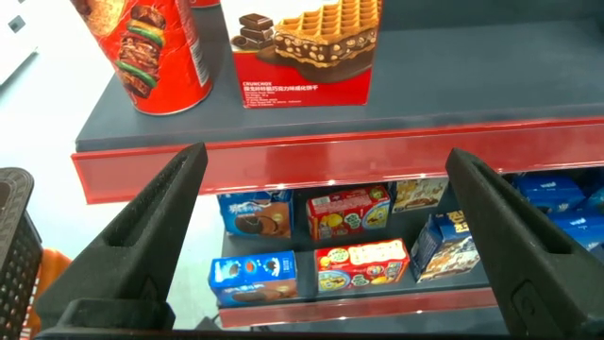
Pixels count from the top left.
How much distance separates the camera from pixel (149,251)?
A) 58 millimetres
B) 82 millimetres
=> B)
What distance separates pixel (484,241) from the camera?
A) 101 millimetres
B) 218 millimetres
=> A)
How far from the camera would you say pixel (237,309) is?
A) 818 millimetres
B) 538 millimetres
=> B)
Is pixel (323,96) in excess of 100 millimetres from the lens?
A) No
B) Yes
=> B)
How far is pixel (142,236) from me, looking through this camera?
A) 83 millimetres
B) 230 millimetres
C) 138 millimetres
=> A)
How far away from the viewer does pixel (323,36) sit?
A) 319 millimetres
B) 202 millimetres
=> B)
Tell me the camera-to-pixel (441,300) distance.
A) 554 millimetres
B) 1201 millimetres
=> A)
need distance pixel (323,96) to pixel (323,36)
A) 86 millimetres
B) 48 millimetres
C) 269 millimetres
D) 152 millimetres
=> B)
